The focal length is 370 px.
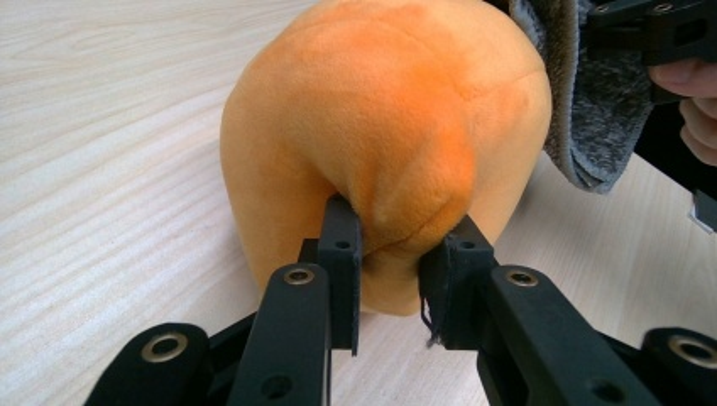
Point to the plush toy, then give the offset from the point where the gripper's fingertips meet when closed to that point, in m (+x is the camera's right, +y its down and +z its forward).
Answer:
[398,161], offset (-0.001, -0.016, -0.034)

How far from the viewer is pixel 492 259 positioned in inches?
3.06

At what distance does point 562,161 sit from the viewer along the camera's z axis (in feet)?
0.608

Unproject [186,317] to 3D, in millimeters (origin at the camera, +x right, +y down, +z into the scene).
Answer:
(-65, 43, 139)

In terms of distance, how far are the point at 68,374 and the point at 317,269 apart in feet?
0.346

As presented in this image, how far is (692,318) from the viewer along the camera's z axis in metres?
0.229

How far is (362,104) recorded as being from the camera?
7.8 centimetres

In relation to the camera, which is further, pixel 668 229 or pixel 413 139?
pixel 668 229

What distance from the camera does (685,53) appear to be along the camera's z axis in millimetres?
129

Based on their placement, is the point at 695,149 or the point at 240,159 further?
the point at 695,149

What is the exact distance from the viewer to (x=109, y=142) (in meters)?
0.173

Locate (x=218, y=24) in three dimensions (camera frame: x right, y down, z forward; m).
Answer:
(-0.097, -0.125, 0.255)

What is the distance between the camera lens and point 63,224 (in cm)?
14.5

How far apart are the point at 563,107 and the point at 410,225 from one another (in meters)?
0.128

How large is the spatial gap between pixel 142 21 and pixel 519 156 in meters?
0.249

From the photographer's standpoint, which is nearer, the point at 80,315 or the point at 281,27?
the point at 80,315

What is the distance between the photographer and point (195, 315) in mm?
140

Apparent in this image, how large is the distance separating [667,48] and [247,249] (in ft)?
0.552
